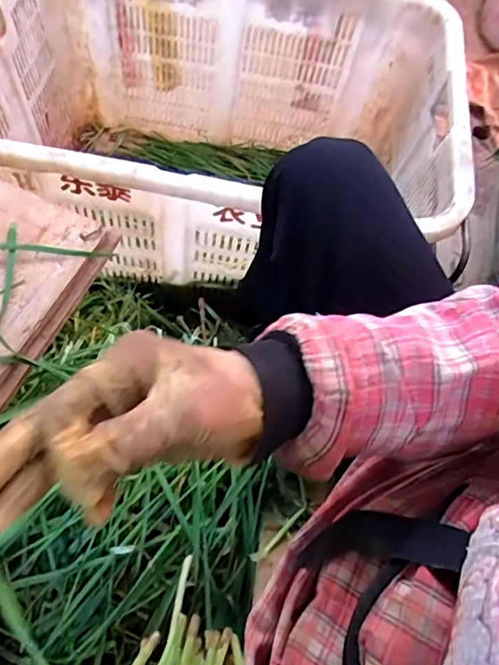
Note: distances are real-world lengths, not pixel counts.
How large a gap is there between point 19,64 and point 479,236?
890mm

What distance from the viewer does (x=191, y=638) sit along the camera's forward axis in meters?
0.295

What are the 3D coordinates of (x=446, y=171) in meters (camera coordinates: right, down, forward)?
(0.237, -0.195, 0.631)

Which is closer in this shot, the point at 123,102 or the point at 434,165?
the point at 434,165

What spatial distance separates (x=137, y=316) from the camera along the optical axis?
2.096 feet

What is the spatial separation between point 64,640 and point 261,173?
0.799 meters

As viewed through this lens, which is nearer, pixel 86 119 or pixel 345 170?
pixel 345 170

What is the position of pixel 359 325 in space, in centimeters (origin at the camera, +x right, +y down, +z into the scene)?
(6.2, -0.5, 29.8)

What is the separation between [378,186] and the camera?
441 mm

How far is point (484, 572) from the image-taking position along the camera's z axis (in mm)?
230

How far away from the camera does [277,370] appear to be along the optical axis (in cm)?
26.2

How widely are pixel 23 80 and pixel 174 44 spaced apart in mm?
265

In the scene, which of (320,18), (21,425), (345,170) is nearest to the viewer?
(21,425)

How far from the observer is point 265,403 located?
25.5 centimetres

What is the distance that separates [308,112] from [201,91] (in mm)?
208

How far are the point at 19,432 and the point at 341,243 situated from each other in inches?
13.36

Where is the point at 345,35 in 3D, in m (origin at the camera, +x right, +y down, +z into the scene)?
(0.155, -0.481, 0.820)

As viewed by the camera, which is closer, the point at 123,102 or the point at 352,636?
the point at 352,636

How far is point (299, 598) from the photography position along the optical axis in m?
0.389

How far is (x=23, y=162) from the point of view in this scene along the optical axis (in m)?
0.543

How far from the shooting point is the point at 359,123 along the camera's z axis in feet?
3.132

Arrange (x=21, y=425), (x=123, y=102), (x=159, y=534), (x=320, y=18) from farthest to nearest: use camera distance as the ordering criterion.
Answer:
(x=123, y=102) > (x=320, y=18) > (x=159, y=534) > (x=21, y=425)

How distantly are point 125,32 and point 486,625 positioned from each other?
3.143 feet
